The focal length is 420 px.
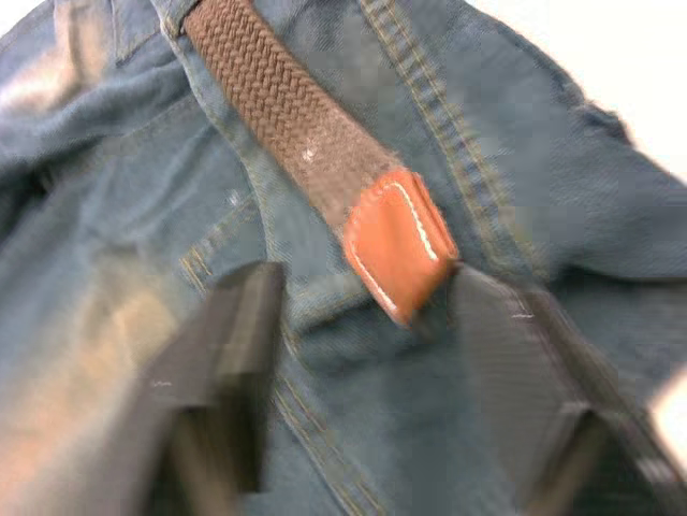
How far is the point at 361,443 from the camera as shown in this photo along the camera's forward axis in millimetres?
136

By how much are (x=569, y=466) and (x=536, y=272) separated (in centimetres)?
5.8

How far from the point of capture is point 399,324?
0.118 metres

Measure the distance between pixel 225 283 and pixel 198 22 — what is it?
5.71 inches

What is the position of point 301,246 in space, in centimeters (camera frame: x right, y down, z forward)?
(-1.4, -0.3, 14.0)

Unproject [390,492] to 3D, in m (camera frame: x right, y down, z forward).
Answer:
(0.014, 0.073, 0.129)

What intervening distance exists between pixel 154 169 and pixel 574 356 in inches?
7.35

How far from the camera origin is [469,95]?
0.460ft

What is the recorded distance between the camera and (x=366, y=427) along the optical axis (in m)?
0.137

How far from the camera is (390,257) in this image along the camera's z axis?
0.347 feet

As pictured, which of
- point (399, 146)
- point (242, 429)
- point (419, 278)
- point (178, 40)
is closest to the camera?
point (242, 429)

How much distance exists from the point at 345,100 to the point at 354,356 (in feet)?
0.291

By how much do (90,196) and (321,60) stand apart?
13.3cm

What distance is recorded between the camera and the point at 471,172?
0.412ft

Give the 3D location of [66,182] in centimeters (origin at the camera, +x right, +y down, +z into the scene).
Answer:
(-14.0, -3.7, 21.0)

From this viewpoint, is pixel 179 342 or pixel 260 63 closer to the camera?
pixel 179 342

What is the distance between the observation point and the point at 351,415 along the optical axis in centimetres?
13.9

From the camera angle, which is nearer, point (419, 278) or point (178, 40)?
point (419, 278)

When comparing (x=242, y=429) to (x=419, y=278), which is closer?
(x=242, y=429)

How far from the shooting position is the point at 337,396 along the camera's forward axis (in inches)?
5.54

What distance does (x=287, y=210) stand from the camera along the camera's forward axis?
0.487 feet

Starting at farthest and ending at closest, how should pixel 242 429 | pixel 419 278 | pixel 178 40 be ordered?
pixel 178 40 > pixel 419 278 > pixel 242 429

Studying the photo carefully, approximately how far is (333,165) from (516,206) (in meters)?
0.055
